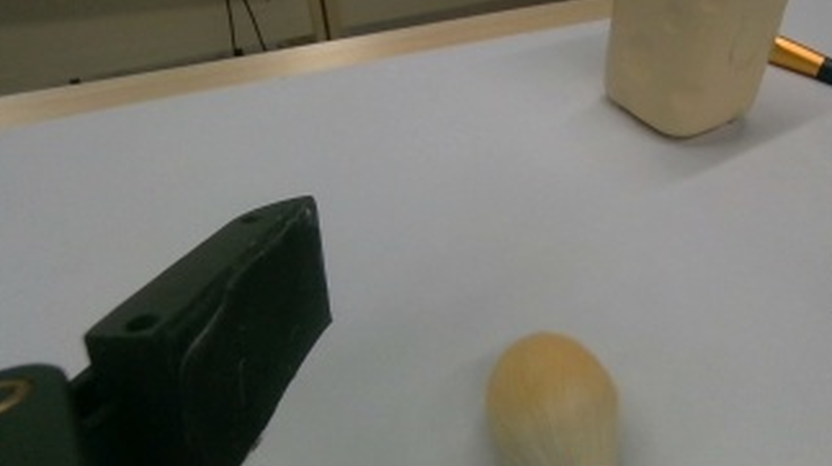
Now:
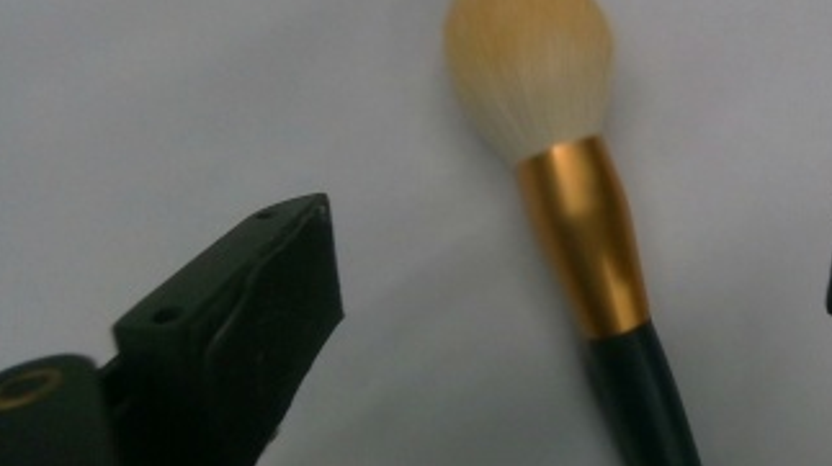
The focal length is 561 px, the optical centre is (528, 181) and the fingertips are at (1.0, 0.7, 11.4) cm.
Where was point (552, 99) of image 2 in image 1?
[572, 432]
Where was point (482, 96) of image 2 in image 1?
[516, 435]
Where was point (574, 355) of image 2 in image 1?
out of view
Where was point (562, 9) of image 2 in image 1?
[576, 365]
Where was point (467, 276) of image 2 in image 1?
out of view
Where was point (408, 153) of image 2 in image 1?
out of view
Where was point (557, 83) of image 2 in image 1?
[576, 418]
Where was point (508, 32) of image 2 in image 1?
[538, 382]
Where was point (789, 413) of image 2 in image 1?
out of view
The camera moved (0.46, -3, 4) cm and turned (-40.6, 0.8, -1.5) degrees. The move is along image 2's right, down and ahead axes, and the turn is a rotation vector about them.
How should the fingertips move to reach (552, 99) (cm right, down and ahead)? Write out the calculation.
Match in image 1: (572, 432)
Lens distortion: small
Without the rotation = (572, 432) rotated by (40.6, -0.8, 1.5) degrees = (561, 16)
Shift in y = 16 − 99 = -83 px
Pixels from centre = 16 − 181 = -165 px
Depth = (focal length × move down − pixels from centre × move ahead) / shift = (561 × (-3) − (-165) × 4) / (-83) = (-1683 − (-660)) / (-83) = -1023 / (-83) = 12.3 cm
Right of the camera = (x − centre x) × depth / focal length = (552 − 528) × 12.3 / 561 = 0.5 cm
Down from the camera = (y − centre y) × depth / focal length = (99 − 181) × 12.3 / 561 = -1.8 cm
Offset = (right, down, depth) − fingertips = (0.5, -1.8, 12.3) − (1.0, 0.7, 11.4) = (-0.5, -2.5, 0.9) cm
Between the fingers? no
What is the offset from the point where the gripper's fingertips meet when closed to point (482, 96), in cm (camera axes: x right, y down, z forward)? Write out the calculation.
Match in image 1: (516, 435)
Lens distortion: small
Without the rotation = (516, 435) rotated by (40.6, -0.8, 1.5) degrees = (508, 17)
Shift in y = 17 − 96 = -79 px
Pixels from centre = 17 − 181 = -164 px
Depth = (focal length × move down − pixels from centre × move ahead) / shift = (561 × (-3) − (-164) × 4) / (-79) = (-1683 − (-656)) / (-79) = -1027 / (-79) = 13.0 cm
Right of the camera = (x − centre x) × depth / focal length = (482 − 528) × 13.0 / 561 = -1.1 cm
Down from the camera = (y − centre y) × depth / focal length = (96 − 181) × 13.0 / 561 = -2.0 cm
Offset = (right, down, depth) − fingertips = (-1.1, -2.0, 13.0) − (1.0, 0.7, 11.4) = (-2.1, -2.7, 1.6) cm
Between the fingers? no
